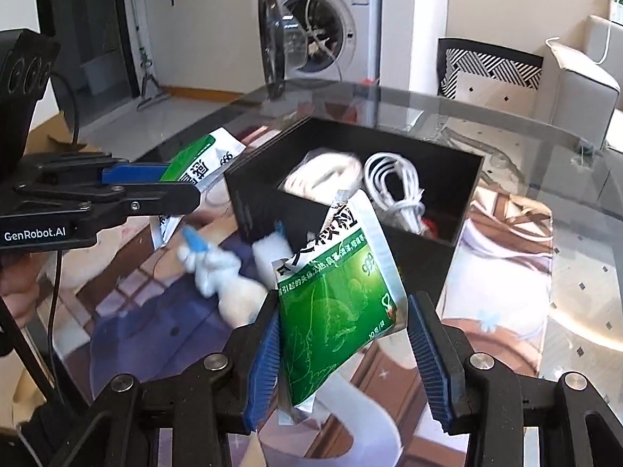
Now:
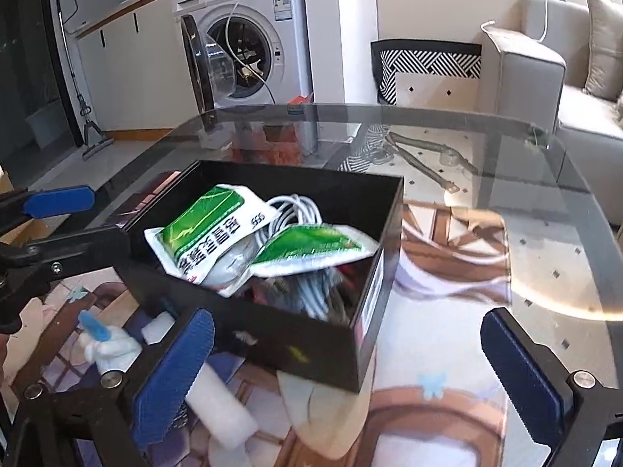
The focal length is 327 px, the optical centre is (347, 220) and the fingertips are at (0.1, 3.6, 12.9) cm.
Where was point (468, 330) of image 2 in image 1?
[518, 285]
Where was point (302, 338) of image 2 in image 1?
[400, 252]
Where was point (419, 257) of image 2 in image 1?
[481, 226]
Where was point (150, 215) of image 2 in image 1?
[269, 151]
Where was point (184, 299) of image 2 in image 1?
[294, 224]
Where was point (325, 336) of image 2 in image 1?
[423, 250]
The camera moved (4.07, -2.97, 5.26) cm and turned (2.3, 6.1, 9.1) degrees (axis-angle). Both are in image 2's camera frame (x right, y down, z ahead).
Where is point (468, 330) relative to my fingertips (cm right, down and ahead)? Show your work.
In image 1: (518, 285)
Lens distortion: too large to triangulate
Estimated depth: about 19.8 cm
Right of the camera: about 8.0 cm
Down from the camera: about 7.3 cm
From the fingertips = (right, down, depth) - fingertips = (8.0, 7.3, 19.8) - (0.1, 3.6, 12.9) = (7.9, 3.7, 6.9) cm
Would the fingertips close on that exact spot? no
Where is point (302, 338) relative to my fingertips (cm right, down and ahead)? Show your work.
In image 1: (400, 252)
Lens distortion: small
Without the rotation = (400, 252) rotated by (-2.3, -6.1, -9.1) degrees = (370, 259)
Shift in y = 259 - 338 = -79 px
Pixels from centre = 259 - 220 = 39 px
Depth = (focal length * move down - pixels from centre * move ahead) / shift = (327 * (-2.97) - 39 * 5.26) / (-79) = (-971.19 - 205.14) / (-79) = -1176.33 / (-79) = 14.9 cm
Right of the camera: about -2.2 cm
Down from the camera: about 5.6 cm
From the fingertips = (right, down, depth) - fingertips = (-2.2, 5.6, 14.9) - (0.1, 3.6, 12.9) = (-2.3, 2.0, 2.0) cm
Would the fingertips close on that exact spot? no
